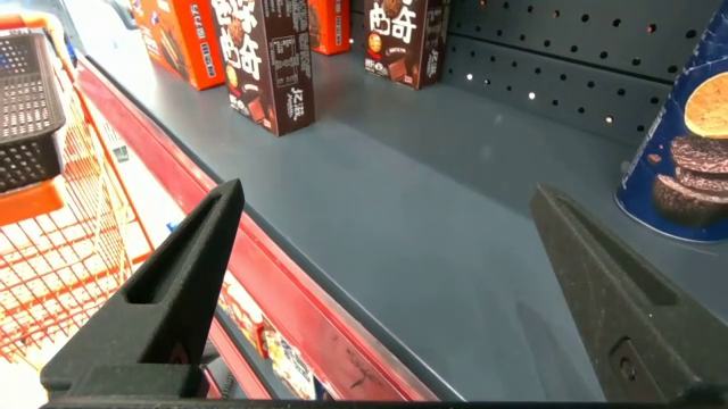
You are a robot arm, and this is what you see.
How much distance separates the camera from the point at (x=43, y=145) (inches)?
The point at (x=43, y=145) sits about 18.7 in away.
